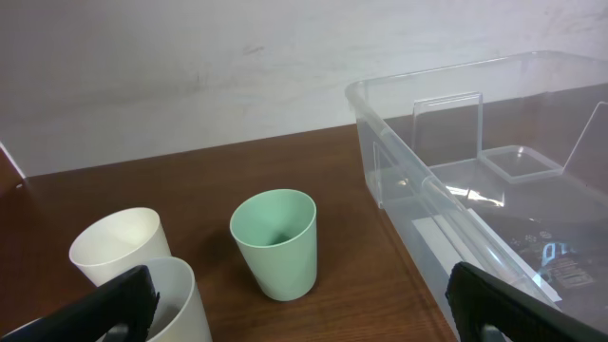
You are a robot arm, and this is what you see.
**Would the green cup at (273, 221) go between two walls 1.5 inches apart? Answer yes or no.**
no

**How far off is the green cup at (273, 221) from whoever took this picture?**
12.4 inches

